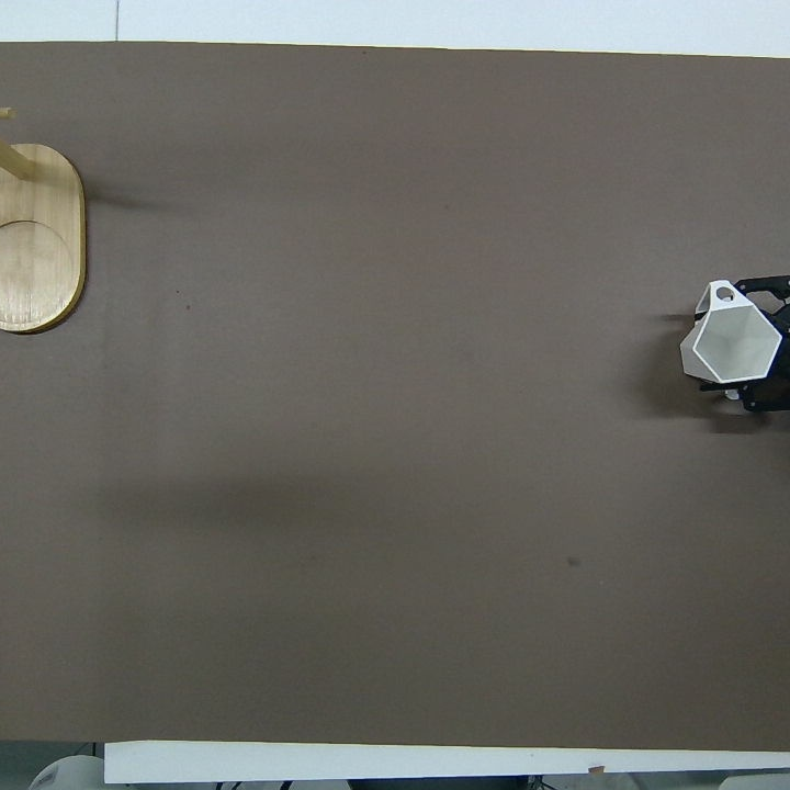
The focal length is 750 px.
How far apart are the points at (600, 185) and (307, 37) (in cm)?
39.0
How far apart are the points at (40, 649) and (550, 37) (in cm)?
90.5
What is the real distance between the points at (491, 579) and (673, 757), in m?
0.275
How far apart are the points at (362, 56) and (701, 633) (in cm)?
77.1
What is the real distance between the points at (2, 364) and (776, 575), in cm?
90.5
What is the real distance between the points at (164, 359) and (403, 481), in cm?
30.6
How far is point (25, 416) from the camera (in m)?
0.842
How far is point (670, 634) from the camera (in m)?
0.834
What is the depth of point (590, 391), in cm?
85.1
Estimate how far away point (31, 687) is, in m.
0.813
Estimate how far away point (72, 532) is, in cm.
82.9
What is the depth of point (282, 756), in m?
0.816
